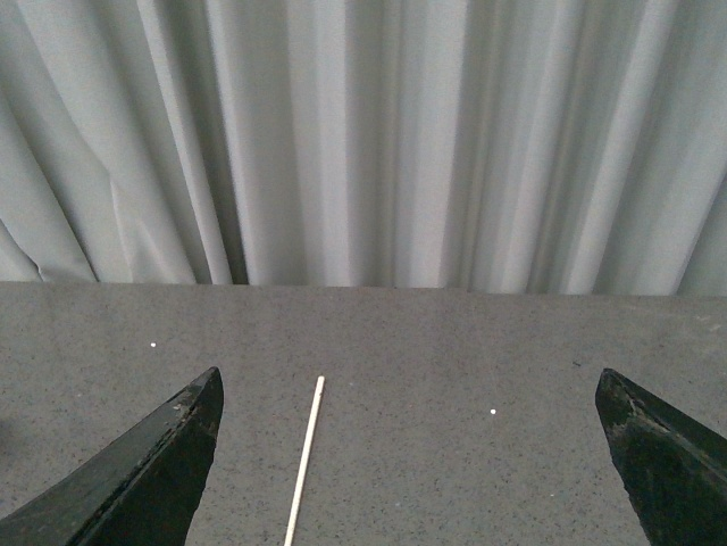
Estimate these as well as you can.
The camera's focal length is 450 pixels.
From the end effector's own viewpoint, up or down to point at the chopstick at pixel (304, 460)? down
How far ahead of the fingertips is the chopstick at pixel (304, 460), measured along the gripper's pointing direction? 19.8 cm
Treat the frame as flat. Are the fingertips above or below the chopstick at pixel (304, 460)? above
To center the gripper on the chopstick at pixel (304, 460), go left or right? left
